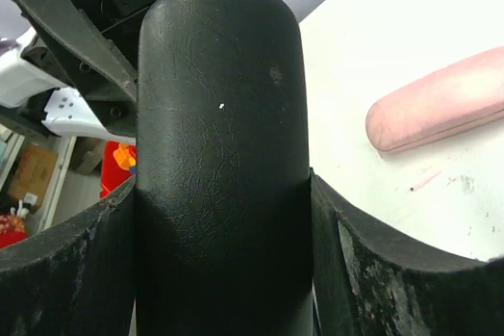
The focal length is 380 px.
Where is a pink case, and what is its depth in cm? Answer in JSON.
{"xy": [496, 82], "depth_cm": 32.1}
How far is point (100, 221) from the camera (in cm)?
9.6
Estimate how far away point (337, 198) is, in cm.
11.3
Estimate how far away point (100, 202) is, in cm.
11.1
